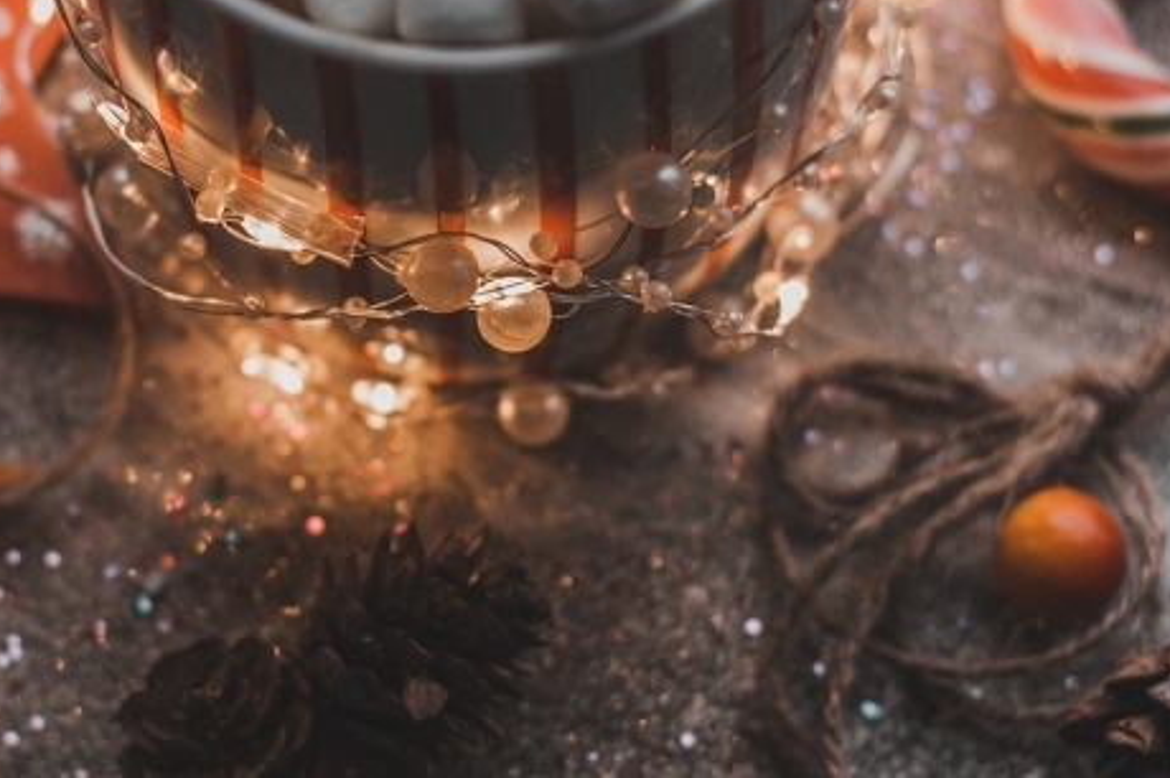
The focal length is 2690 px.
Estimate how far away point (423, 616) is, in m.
0.301
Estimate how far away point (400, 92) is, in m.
0.273
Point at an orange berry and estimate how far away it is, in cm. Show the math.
Pixel: (1061, 555)
Edge pixels: (1046, 489), (1077, 619)
Size in pixels = √((1077 − 1046)² + (619 − 489)²) = 134 px
True size ≈ 1.5 cm
Depth = focal length × true size / size in pixels = 2690 × 1.5 / 134 = 30.1 cm
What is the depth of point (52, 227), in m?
0.342
